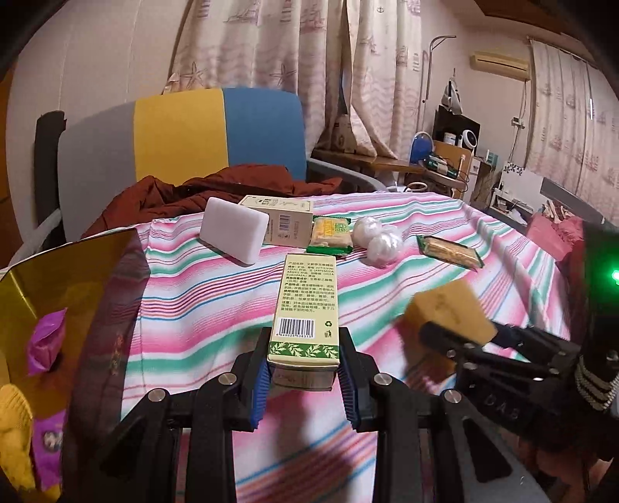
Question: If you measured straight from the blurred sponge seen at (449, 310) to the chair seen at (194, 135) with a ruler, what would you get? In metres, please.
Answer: 0.948 metres

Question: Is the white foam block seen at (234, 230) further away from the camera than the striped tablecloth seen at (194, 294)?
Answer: yep

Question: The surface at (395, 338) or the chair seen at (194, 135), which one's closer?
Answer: the surface at (395, 338)

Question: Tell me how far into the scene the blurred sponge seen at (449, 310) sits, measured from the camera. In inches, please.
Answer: 6.2 inches

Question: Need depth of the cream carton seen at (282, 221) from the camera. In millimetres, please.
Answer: 284 millimetres

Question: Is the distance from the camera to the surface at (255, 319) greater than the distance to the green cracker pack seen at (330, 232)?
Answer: nope

